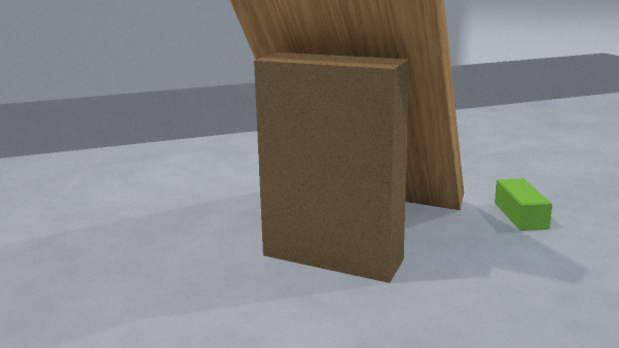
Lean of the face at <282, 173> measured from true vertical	0 deg
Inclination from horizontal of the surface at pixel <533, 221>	90 deg
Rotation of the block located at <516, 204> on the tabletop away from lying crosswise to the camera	86 deg
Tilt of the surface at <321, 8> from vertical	34 deg
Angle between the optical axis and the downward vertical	69 deg
